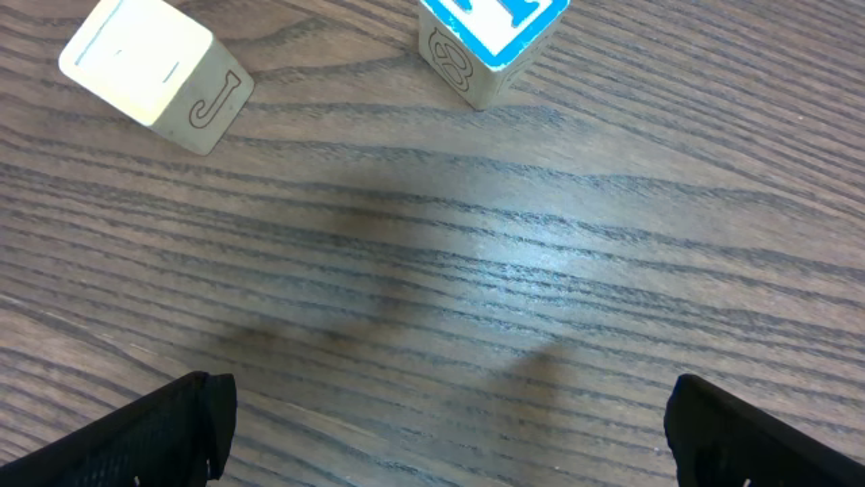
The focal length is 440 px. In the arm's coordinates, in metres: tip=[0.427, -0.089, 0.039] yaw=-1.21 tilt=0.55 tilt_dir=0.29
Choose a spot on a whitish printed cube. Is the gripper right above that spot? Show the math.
Whitish printed cube: pixel (142, 54)
Spot straight below the gripper: (423, 362)
Error right in the image ≈ -0.076 m
Error up in the image ≈ 0.083 m
Image right, in the arm's axes = (cos(yaw), sin(yaw)) = (cos(-1.21), sin(-1.21)) = (0.353, -0.936)
Image up, in the arm's axes = (-sin(yaw), cos(yaw)) = (0.936, 0.353)
Move = error right × image right + error up × image up = -0.076 × (0.353, -0.936) + 0.083 × (0.936, 0.353) = (0.051, 0.100) m
New position = tip + move = (0.427, -0.089) + (0.051, 0.100) = (0.478, 0.011) m
Distance to move = √(0.051² + 0.100²) = 0.112 m
Lined up (within 0.02 m)? 0.112 ≥ 0.02, so no
